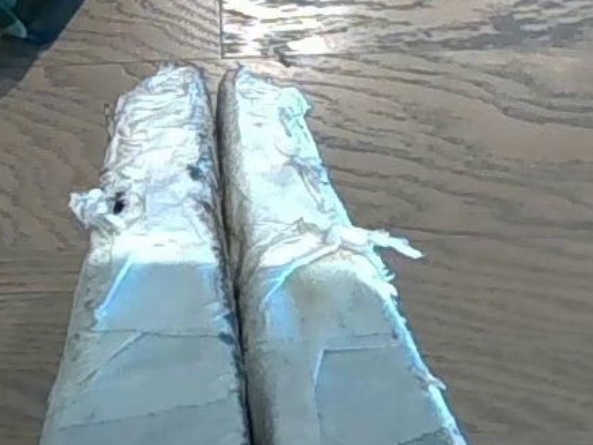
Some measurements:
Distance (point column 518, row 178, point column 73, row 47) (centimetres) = 31.7
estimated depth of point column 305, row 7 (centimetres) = 60.9
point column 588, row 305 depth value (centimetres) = 63.7
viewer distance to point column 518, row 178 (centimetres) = 62.9
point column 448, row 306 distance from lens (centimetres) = 62.6
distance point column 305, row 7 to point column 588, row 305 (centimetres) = 27.6
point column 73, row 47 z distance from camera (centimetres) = 59.1
